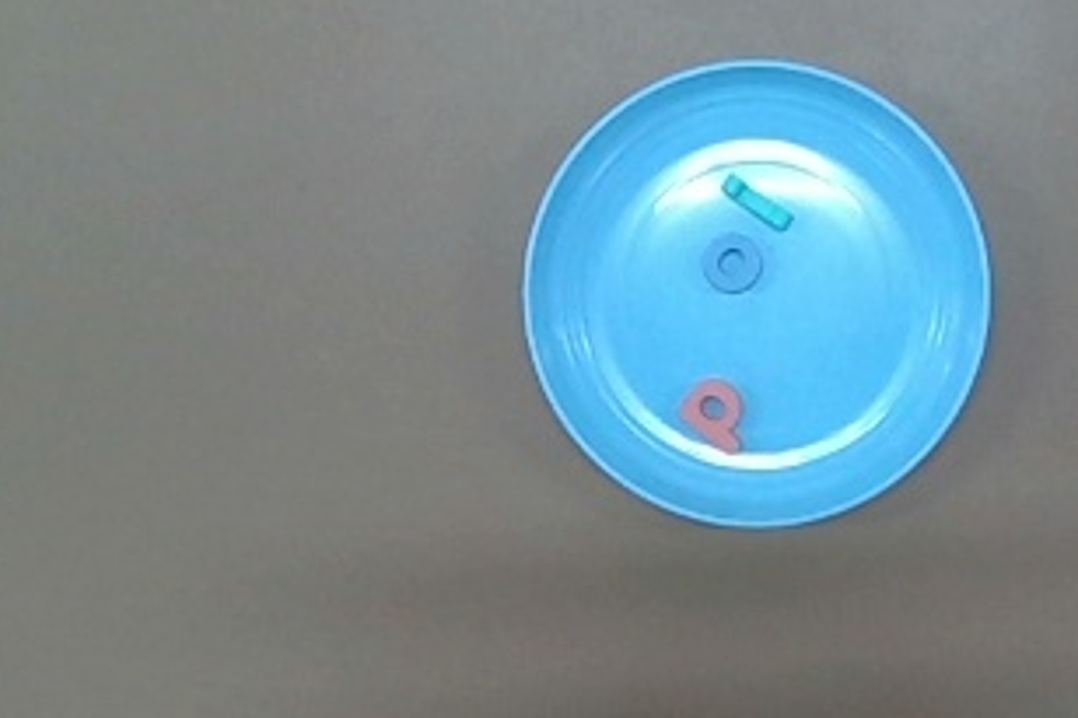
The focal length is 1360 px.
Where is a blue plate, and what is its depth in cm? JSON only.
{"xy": [754, 260], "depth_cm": 58.7}
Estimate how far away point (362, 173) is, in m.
0.596
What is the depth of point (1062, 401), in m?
0.604
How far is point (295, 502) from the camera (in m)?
0.618
